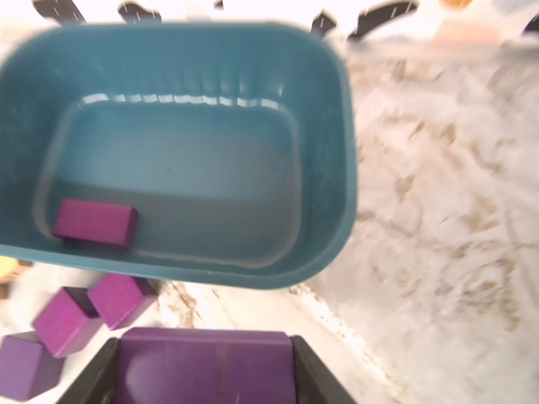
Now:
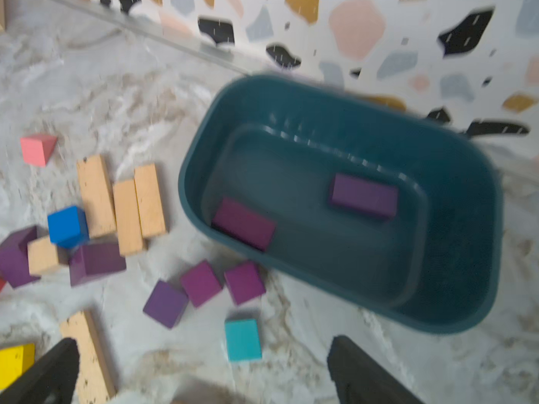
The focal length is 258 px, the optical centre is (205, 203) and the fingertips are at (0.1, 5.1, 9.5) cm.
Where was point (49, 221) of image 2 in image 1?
out of view
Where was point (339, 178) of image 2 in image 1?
[201, 127]
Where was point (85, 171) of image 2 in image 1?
out of view
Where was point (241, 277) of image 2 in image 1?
[107, 294]
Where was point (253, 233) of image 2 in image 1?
[106, 232]
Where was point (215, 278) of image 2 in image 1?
[78, 306]
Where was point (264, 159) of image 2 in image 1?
[112, 134]
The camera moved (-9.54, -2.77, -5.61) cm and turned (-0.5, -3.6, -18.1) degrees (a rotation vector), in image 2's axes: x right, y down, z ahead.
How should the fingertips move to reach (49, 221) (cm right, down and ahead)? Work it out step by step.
In image 1: out of view, so can't triangulate
Estimated depth: about 25.4 cm
Right of the camera: about -15.3 cm
Down from the camera: about 1.6 cm
From the fingertips = (right, down, depth) - fingertips = (-15.3, 1.6, 25.4) - (0.1, 5.1, 9.5) = (-15.4, -3.5, 15.9) cm
If I closed now, would that point be between the fingertips? no
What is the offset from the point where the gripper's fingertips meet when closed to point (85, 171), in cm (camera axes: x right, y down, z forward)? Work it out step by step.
In image 1: out of view, so can't triangulate
Estimated depth: about 28.8 cm
Right of the camera: about -13.4 cm
Down from the camera: about -3.4 cm
From the fingertips = (right, down, depth) - fingertips = (-13.4, -3.4, 28.8) - (0.1, 5.1, 9.5) = (-13.5, -8.5, 19.3) cm
If I closed now, would that point be between the fingertips? no
